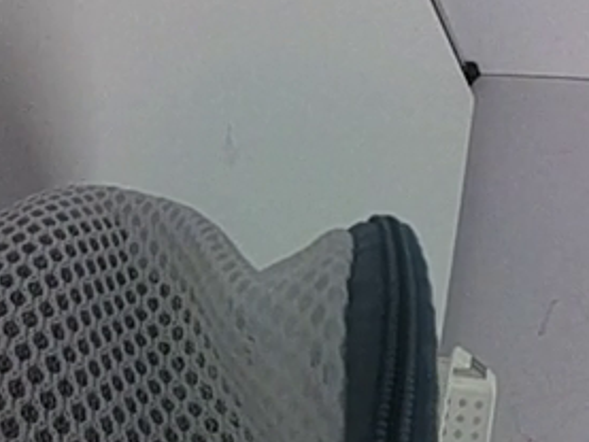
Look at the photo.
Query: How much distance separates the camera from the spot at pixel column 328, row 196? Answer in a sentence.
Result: Relative to the camera, the spot at pixel column 328, row 196 sits at a depth of 47.6 centimetres.
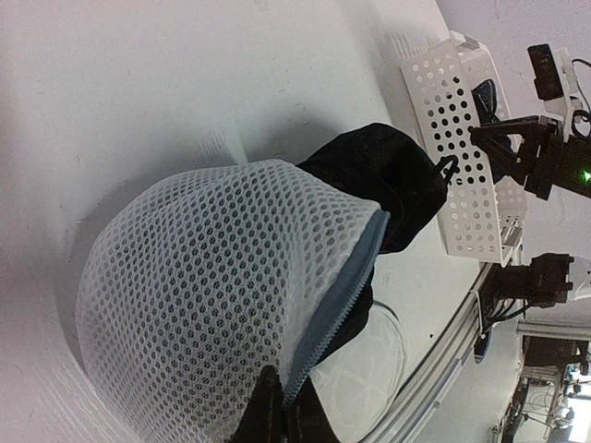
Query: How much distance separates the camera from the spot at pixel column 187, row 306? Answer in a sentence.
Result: Relative to the camera, the spot at pixel column 187, row 306 sits at a depth of 11.2 centimetres.
